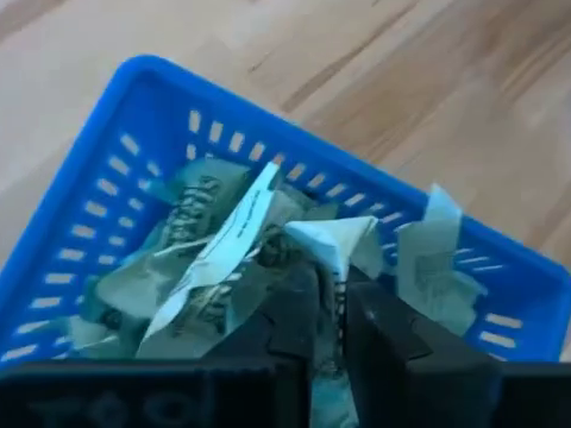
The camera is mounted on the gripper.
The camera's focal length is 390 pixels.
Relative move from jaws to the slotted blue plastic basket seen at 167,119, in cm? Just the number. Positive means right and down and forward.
(-4.8, -4.4, 1.8)
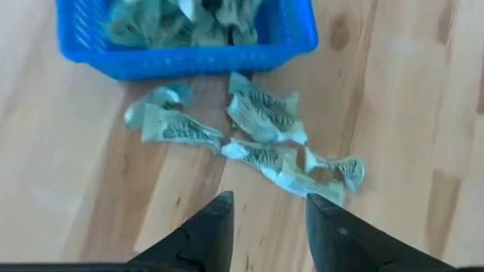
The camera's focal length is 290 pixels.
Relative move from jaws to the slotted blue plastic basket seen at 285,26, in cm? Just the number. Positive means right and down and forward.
(1.6, -7.4, 12.4)
